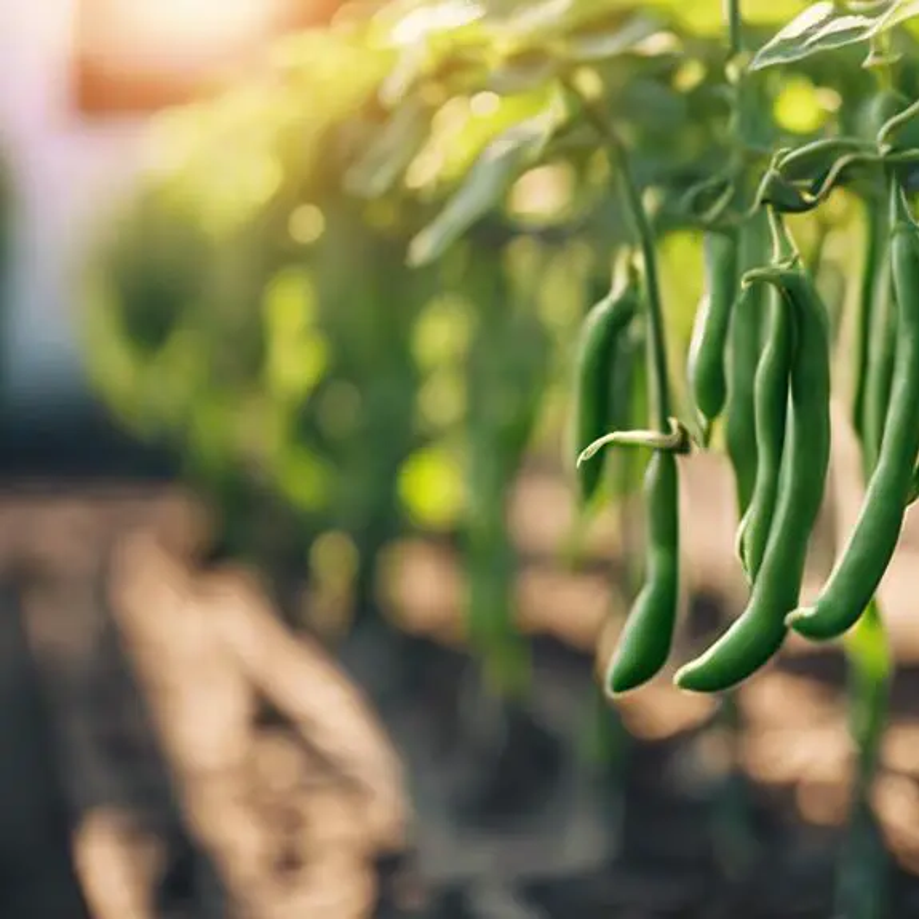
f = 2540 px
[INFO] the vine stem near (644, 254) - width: 0.4 centimetres
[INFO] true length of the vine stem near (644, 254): 9.6 centimetres
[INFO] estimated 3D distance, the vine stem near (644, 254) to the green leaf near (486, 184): 6.1 centimetres
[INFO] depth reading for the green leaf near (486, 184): 71.3 centimetres
